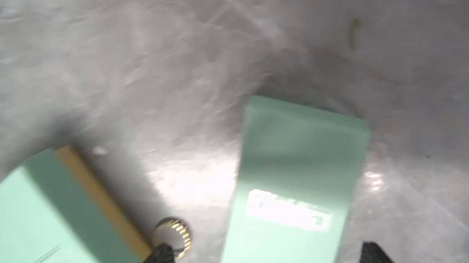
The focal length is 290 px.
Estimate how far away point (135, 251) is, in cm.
14.2
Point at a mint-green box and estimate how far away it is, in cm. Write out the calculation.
Position in the image: (295, 200)
Edge pixels: (235, 186), (347, 212)
Apparent span = √((347 - 235)² + (212 - 186)²) = 115 px
Real span ≈ 4.9 cm
Distance from the camera = focal length · real span / apparent span = 290 · 4.9 / 115 = 12.4 cm
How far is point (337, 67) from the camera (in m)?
0.126
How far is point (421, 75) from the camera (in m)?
0.123
